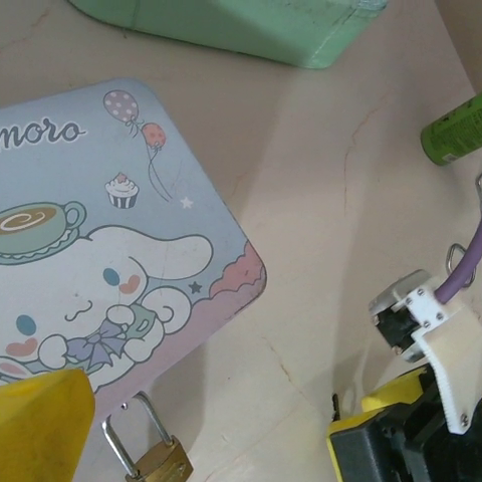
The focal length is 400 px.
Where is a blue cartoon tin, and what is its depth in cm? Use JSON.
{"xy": [82, 252], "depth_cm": 16.3}
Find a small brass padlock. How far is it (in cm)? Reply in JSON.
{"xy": [157, 457], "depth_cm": 20.6}
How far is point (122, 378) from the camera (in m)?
0.158
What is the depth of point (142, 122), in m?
0.192
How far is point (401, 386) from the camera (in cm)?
26.7
